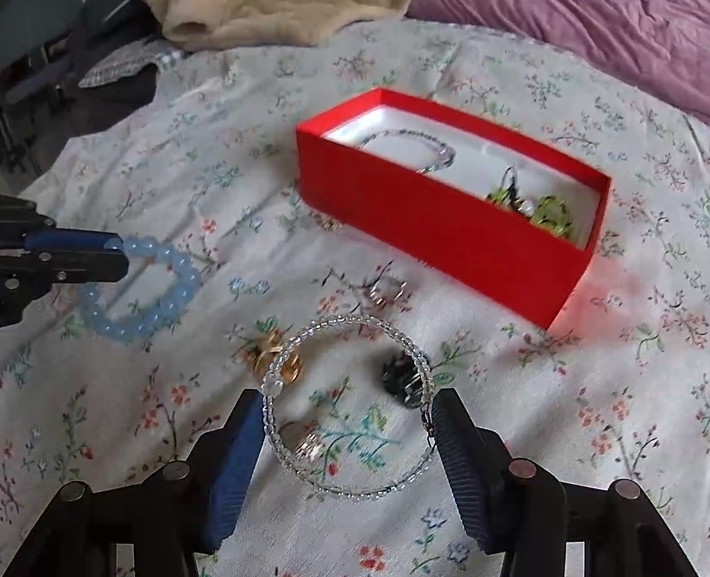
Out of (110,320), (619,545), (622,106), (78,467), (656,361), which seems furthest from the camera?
(622,106)

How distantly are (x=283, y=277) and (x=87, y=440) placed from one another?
14.2cm

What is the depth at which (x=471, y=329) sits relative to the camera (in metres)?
0.182

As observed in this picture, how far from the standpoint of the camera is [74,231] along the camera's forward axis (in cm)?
16.0

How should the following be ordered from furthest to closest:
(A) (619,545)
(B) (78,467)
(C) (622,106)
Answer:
(C) (622,106)
(B) (78,467)
(A) (619,545)

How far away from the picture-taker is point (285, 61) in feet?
1.482

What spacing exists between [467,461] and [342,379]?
97 mm

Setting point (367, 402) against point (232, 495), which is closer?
point (232, 495)

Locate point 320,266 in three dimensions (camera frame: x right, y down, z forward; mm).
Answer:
(-20, -12, 214)

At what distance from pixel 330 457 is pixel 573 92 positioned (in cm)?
42.9

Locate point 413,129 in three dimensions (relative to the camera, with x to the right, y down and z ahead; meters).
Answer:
(0.041, -0.113, 0.246)

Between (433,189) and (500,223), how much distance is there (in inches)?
1.46

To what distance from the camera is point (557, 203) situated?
0.628ft

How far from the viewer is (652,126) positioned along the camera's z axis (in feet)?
0.969

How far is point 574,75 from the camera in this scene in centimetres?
34.6

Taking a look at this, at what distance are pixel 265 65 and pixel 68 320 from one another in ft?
1.471

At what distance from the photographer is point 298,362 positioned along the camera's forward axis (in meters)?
0.174

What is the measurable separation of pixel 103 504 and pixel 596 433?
0.611 feet

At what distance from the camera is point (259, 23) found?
19.64 inches

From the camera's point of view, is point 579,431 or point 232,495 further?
point 579,431

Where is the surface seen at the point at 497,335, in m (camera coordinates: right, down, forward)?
(0.073, 0.024, 0.180)

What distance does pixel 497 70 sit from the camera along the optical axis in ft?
1.159

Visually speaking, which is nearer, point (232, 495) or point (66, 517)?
point (66, 517)
